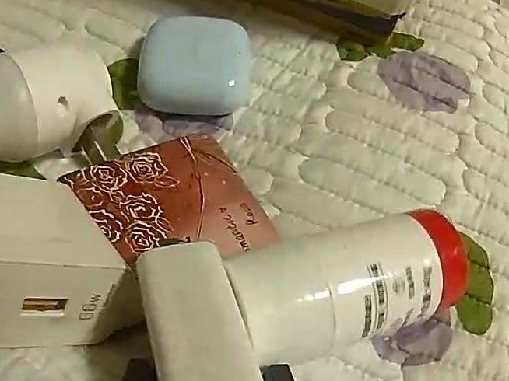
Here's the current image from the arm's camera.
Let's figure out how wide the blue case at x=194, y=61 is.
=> 4.7 cm
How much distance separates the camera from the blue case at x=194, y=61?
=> 19.0 cm
